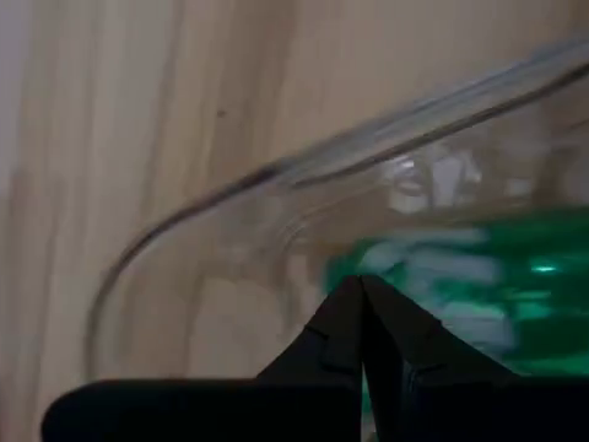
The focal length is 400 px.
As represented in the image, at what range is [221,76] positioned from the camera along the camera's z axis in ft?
0.561

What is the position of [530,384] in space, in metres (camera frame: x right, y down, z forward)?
(0.021, 0.014, 0.033)

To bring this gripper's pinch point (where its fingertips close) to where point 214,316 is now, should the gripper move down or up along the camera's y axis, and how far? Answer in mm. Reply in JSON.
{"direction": "down", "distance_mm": 23}

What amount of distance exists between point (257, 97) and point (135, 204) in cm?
7.2

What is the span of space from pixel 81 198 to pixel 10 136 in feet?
0.140

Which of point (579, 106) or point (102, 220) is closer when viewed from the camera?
point (579, 106)

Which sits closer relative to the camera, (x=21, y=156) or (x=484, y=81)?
(x=484, y=81)

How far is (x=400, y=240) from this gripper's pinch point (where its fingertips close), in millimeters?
65

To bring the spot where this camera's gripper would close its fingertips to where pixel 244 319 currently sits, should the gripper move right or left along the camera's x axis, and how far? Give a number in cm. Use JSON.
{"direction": "left", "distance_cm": 3.9}

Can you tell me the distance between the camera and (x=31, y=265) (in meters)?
0.191

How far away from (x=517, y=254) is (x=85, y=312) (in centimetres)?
19.2

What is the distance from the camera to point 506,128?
0.157 metres

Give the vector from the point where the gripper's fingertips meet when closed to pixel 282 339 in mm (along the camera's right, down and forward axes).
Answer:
(-22, 33, 69)

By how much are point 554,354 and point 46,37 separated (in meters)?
0.256

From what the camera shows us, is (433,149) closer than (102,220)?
Yes

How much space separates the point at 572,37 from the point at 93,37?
199mm

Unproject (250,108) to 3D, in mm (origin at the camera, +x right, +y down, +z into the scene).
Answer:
(-18, -48, 171)

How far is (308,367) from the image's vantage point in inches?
2.31

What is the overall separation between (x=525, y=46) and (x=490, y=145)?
4.1cm

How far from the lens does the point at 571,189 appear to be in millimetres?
155

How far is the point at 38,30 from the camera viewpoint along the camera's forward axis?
18.0 cm

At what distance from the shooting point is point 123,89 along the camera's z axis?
17.7 centimetres

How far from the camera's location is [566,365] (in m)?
0.156

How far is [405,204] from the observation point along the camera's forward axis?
0.541ft

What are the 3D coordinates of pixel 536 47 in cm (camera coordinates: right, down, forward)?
(9.7, -6.9, 15.3)
